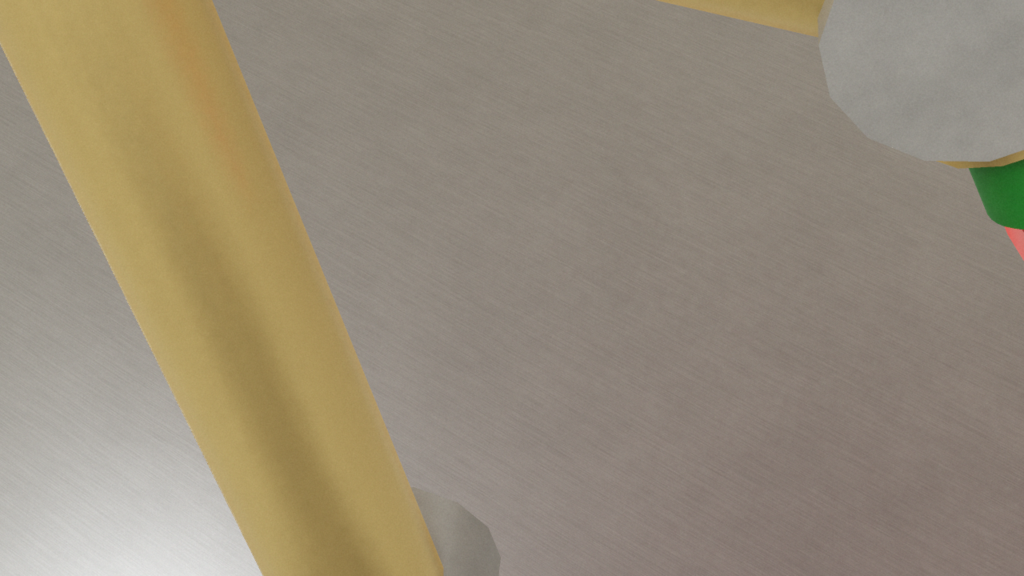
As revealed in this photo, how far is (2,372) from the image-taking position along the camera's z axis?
54.10 inches

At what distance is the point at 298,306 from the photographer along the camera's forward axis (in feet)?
2.95

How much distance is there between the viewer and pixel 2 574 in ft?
4.09

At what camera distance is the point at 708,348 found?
1.37 metres

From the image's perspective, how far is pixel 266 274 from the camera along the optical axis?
0.88 meters

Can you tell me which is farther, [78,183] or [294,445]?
[294,445]

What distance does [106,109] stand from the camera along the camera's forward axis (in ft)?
2.65

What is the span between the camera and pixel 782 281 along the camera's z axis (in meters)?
1.41

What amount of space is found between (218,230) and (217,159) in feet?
0.10

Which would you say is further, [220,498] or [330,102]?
[330,102]

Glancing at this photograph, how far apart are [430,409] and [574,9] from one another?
1.471ft

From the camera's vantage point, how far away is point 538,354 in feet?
4.49

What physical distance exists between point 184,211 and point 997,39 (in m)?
0.32

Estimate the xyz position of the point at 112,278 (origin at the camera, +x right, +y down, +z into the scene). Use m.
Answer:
(-0.273, -0.006, 1.439)

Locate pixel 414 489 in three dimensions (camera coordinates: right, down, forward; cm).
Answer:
(-5.0, 10.3, 108.3)

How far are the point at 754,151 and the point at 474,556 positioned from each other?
0.53m

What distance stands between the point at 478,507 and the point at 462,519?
0.19 meters

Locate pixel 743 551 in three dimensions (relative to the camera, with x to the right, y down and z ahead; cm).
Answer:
(13.6, 15.5, 123.8)

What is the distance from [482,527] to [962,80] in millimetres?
423

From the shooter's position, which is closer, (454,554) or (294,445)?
(294,445)

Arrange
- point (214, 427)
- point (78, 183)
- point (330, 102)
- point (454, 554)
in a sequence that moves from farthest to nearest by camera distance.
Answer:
point (330, 102) → point (454, 554) → point (214, 427) → point (78, 183)

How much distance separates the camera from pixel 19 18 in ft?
2.57

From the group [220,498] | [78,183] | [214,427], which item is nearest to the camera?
[78,183]
